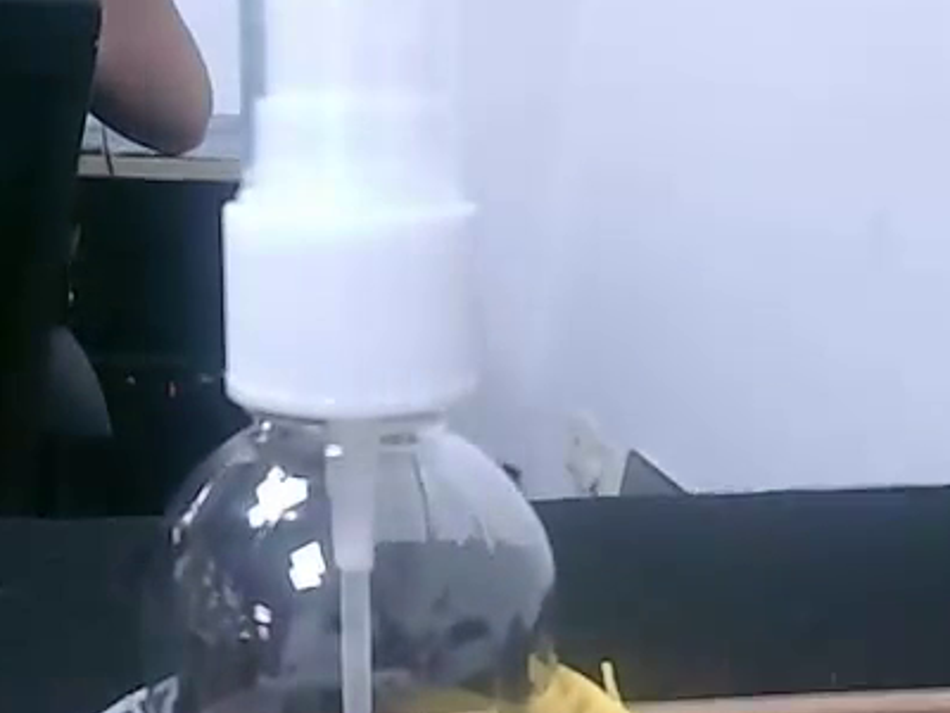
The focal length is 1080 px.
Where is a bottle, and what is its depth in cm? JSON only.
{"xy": [355, 585], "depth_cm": 9.6}
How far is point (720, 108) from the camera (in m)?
1.263
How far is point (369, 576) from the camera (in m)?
0.096
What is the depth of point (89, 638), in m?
0.285
